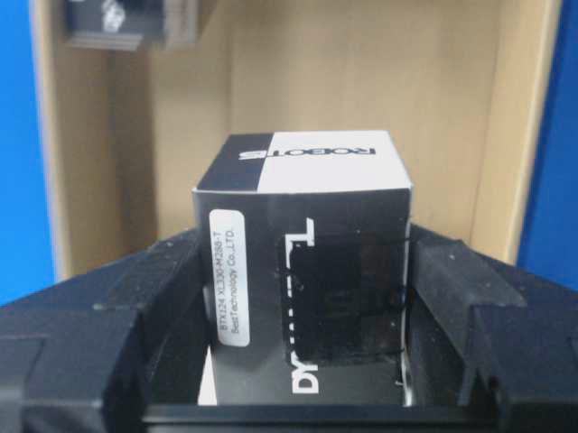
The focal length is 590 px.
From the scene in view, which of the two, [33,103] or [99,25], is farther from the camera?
[33,103]

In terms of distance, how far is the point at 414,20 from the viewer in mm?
302

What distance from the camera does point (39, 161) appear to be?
1.148 ft

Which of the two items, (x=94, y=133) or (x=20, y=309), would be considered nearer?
(x=20, y=309)

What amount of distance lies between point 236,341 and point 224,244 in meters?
0.025

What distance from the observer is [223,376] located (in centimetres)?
14.2

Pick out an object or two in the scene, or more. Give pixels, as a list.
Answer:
- box [302,271]

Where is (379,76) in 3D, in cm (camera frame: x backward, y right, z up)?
(-31.3, 5.0, 7.9)

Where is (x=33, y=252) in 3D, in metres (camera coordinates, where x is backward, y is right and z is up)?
(-0.371, -0.159, -0.017)

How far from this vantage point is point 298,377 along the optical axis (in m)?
0.138

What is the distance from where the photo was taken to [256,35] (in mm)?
313

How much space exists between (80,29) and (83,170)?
0.069 metres

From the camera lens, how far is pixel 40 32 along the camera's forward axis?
0.261 meters

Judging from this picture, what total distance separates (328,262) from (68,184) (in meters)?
0.200

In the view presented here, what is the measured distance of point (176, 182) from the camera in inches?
13.59

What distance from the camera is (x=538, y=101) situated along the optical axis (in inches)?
9.68

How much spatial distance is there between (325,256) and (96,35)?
206 mm

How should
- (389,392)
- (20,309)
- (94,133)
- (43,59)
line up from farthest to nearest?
(94,133)
(43,59)
(389,392)
(20,309)
